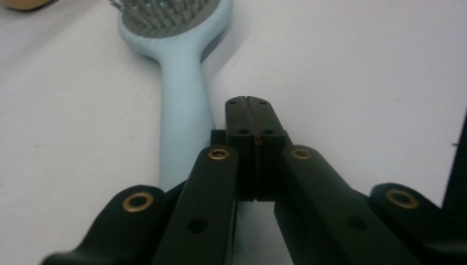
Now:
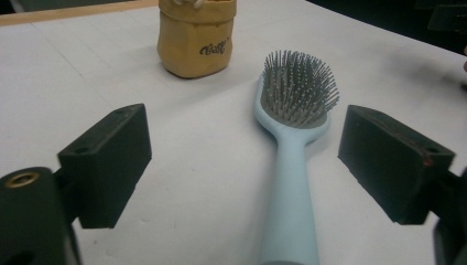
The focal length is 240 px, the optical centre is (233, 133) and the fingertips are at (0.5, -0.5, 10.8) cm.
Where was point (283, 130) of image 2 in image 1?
[158, 46]
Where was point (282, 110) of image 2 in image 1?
[149, 17]
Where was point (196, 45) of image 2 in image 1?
out of view
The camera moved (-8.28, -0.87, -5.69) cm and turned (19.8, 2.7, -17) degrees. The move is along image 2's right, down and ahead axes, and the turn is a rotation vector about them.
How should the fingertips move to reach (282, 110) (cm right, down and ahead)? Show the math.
In image 1: (149, 17)
Lens distortion: small
With the camera's turn undone = (149, 17) rotated by (-19.8, -2.7, 17) degrees = (169, 87)
Parallax in x = 169 − 282 = -113 px
Pixels from centre = 169 − 233 = -64 px
Depth = (focal length × move right − pixels from centre × move ahead) / parallax = (240 × (-8.28) − (-64) × (-5.69)) / (-113) = (-1987.2 − 364.16) / (-113) = -2351.36 / (-113) = 20.8 cm
Right of the camera = (x − centre x) × depth / focal length = (282 − 233) × 20.8 / 240 = 4.2 cm
Down from the camera = (y − centre y) × depth / focal length = (110 − 133) × 20.8 / 240 = -2.0 cm
From the fingertips = (right, down, depth) − fingertips = (4.2, -2.0, 20.8) − (0.5, -0.5, 10.8) = (3.7, -1.5, 10.0) cm
Between the fingers? no
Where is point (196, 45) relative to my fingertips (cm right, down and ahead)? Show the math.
In image 1: out of view, so can't triangulate
Depth by eye ≈ 23.6 cm
Right of the camera = (x − centre x) × depth / focal length = (196 − 233) × 23.6 / 240 = -3.6 cm
Down from the camera = (y − centre y) × depth / focal length = (45 − 133) × 23.6 / 240 = -8.7 cm
From the fingertips = (right, down, depth) − fingertips = (-3.6, -8.7, 23.6) − (0.5, -0.5, 10.8) = (-4.1, -8.2, 12.8) cm
Between the fingers? no
